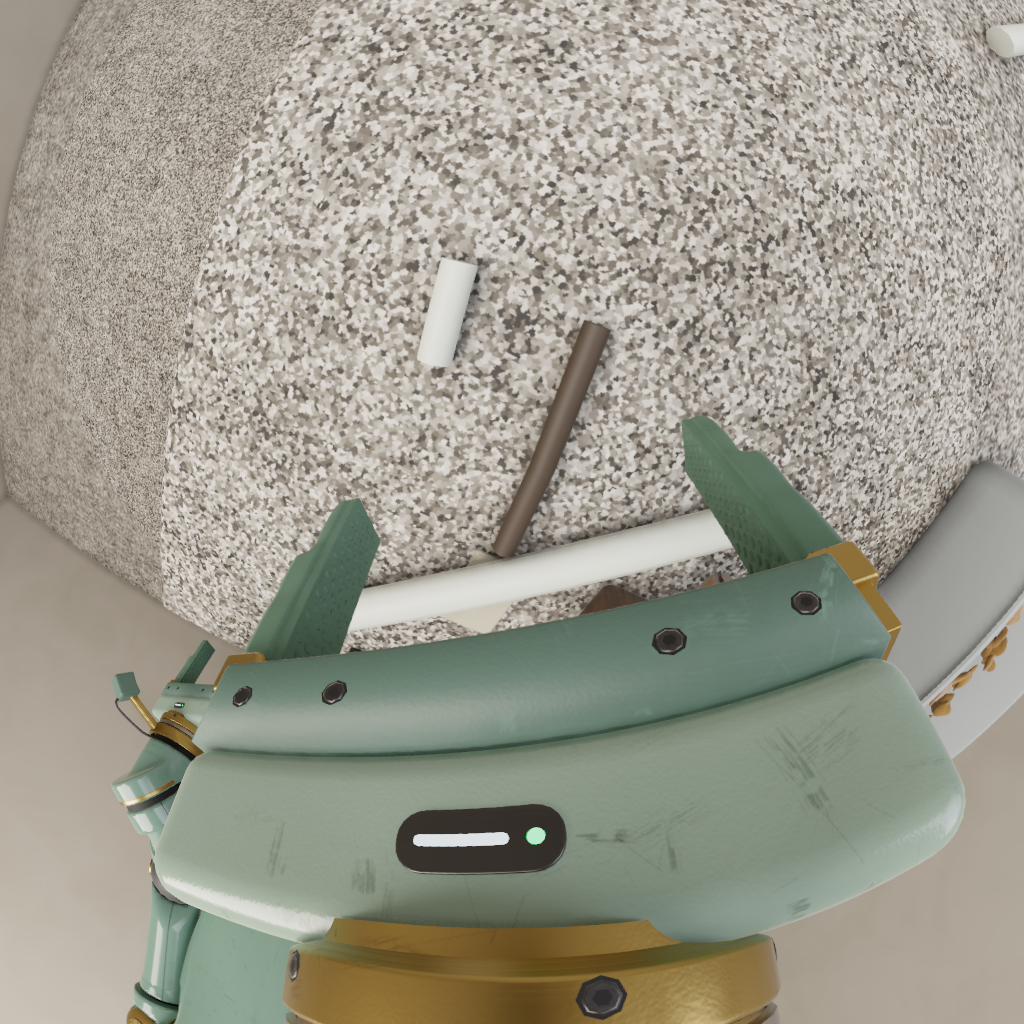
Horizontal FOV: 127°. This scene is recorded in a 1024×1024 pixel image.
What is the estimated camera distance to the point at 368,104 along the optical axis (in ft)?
0.692

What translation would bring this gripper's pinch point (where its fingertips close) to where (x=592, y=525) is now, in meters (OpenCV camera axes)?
(0.064, 0.021, 0.225)

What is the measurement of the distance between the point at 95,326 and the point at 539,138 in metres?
1.574

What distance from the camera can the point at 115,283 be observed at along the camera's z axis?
89.6 centimetres

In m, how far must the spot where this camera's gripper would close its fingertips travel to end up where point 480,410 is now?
0.189

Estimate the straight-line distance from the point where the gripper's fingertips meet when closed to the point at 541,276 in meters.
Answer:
0.194

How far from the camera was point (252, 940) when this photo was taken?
0.307 m

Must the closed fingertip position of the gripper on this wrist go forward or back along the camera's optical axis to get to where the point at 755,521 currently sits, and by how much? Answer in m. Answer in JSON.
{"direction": "back", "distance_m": 0.059}

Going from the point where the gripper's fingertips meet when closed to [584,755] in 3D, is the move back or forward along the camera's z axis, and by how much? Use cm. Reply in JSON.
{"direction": "back", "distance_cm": 10.6}

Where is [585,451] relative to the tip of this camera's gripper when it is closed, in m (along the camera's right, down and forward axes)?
(0.053, -0.036, 0.191)

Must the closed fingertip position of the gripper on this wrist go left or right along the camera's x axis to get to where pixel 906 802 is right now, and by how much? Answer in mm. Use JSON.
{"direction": "right", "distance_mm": 37}

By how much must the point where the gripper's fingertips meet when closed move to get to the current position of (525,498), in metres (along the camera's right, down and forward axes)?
(0.007, 0.000, 0.189)

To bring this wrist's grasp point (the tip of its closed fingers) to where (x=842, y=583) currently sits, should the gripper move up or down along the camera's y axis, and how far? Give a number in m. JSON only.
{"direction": "down", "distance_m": 0.020}

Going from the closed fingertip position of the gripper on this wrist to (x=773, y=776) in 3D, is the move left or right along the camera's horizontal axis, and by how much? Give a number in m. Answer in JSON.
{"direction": "right", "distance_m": 0.024}

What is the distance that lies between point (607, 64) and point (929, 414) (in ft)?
1.340

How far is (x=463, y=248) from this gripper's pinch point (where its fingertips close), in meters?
0.204

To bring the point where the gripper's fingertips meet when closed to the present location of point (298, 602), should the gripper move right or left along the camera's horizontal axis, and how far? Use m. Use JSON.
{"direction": "left", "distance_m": 0.059}

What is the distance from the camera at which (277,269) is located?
0.271m

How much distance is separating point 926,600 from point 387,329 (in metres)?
0.568

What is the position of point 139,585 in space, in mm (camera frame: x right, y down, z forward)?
(-1600, 316, 1507)
